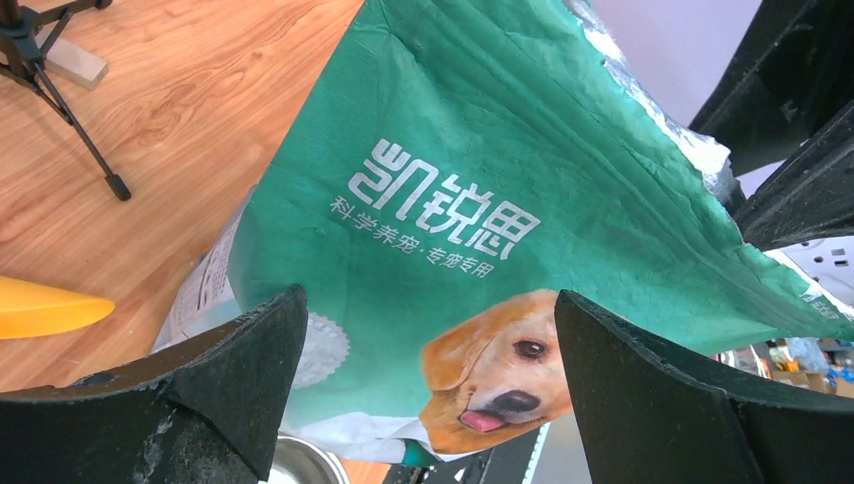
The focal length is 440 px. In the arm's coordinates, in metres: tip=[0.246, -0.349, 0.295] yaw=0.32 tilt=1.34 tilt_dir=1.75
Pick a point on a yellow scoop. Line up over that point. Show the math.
Yellow scoop: at (42, 310)
Going straight down, the gripper lands at: (422, 300)
Offset right in the picture ≈ -0.143 m
Offset up in the picture ≈ 0.023 m (as if seen from straight overhead; perspective puts the point's pixel below the landing spot)
Picture right, in the arm's axes = (cos(yaw), sin(yaw)) = (cos(0.32), sin(0.32)) = (0.949, 0.315)
Picture up, in the arm's axes = (-sin(yaw), cos(yaw)) = (-0.315, 0.949)
Move = offset right × picture right + offset up × picture up = -0.143 × (0.949, 0.315) + 0.023 × (-0.315, 0.949) = (-0.143, -0.023) m
Target = tip + move = (0.246, -0.349) + (-0.143, -0.023) = (0.103, -0.372) m
Distance to move = √((-0.143)² + (-0.023)²) = 0.145 m
Lined up before moving (within 0.02 m)? 0.145 ≥ 0.02, so no
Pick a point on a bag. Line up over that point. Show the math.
Bag: at (484, 180)
Going straight down, the gripper lands at: (422, 300)
Offset right in the picture ≈ -0.009 m (as if seen from straight overhead; perspective puts the point's pixel right of the landing spot)
Offset up in the picture ≈ 0.021 m
Picture right, in the arm's axes = (cos(yaw), sin(yaw)) = (cos(0.32), sin(0.32)) = (0.949, 0.315)
Picture up, in the arm's axes = (-sin(yaw), cos(yaw)) = (-0.315, 0.949)
Move = offset right × picture right + offset up × picture up = -0.009 × (0.949, 0.315) + 0.021 × (-0.315, 0.949) = (-0.015, 0.017) m
Target = tip + move = (0.246, -0.349) + (-0.015, 0.017) = (0.231, -0.332) m
Distance to move = √((-0.015)² + 0.017²) = 0.023 m
Lined up before moving (within 0.02 m)? 0.023 ≥ 0.02, so no
